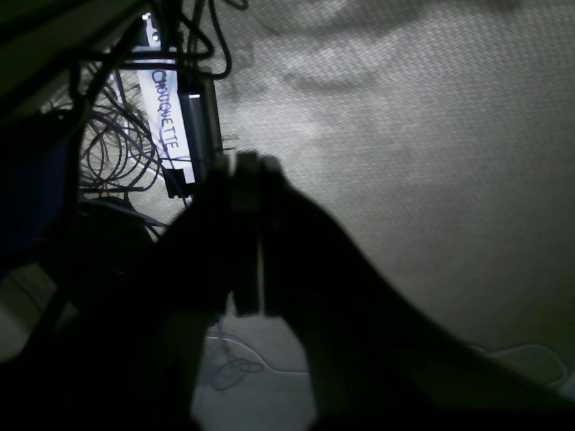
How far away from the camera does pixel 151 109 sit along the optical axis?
1.982 ft

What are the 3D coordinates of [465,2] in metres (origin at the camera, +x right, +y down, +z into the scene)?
(0.263, -0.320, 0.576)

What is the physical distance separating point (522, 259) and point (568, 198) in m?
0.17

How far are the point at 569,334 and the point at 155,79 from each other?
48.60 inches

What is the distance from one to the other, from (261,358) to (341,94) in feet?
2.65

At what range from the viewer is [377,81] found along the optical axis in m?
0.64

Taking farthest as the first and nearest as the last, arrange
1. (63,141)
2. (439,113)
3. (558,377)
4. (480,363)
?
(558,377)
(439,113)
(63,141)
(480,363)

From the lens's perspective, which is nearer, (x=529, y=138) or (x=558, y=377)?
(x=529, y=138)

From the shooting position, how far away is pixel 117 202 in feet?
2.33

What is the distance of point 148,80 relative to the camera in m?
0.57

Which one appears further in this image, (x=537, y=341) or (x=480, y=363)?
(x=537, y=341)

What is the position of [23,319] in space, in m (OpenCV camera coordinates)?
(-0.715, 0.283, 0.957)

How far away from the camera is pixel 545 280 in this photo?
96.2cm

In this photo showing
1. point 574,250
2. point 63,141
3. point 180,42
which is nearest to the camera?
point 63,141

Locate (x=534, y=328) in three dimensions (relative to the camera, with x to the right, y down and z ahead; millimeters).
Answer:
(657, 300, 1077)

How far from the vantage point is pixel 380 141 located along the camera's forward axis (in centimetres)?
70.9

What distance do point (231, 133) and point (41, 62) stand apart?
46.8cm

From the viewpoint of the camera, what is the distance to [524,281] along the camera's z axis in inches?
37.72

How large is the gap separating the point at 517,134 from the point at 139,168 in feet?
2.28

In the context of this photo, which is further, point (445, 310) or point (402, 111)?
point (445, 310)

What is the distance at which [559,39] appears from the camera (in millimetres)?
619

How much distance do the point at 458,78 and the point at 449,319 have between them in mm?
646

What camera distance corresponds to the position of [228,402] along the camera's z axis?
1.25 m
